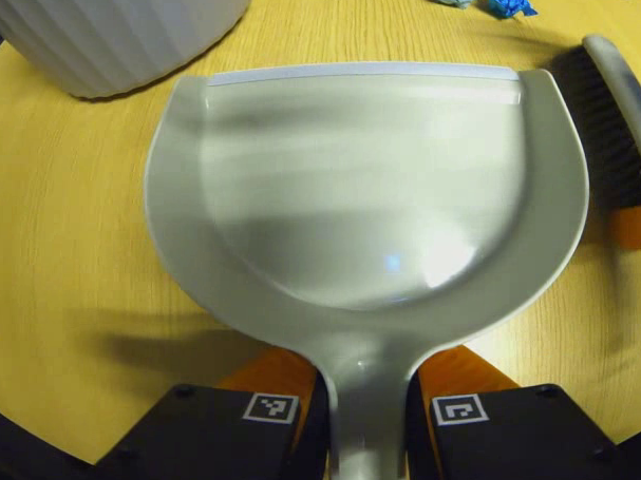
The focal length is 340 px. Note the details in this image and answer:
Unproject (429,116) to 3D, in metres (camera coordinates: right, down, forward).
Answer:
(0.052, -0.068, 0.148)

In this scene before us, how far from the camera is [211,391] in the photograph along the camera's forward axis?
85 mm

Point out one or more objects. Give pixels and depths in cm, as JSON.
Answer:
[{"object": "dustpan", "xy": [368, 187], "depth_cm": 15.1}]

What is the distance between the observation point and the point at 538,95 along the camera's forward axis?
13.4 centimetres

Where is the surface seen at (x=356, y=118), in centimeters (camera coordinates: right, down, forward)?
(1.6, -6.6, 15.2)

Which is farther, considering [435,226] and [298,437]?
[435,226]

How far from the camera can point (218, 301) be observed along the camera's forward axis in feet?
0.415

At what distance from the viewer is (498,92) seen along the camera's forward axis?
0.142m

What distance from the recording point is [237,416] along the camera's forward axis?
0.075 m

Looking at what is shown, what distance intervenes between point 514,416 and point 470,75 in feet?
0.548

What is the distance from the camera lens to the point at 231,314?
123 millimetres

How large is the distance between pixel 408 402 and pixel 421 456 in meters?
0.027

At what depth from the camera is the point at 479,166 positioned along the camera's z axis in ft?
0.478

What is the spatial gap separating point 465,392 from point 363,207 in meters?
0.099

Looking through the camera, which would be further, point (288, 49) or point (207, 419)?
point (288, 49)

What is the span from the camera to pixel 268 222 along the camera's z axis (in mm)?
155

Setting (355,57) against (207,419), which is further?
(355,57)

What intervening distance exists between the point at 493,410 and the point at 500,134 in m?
0.143
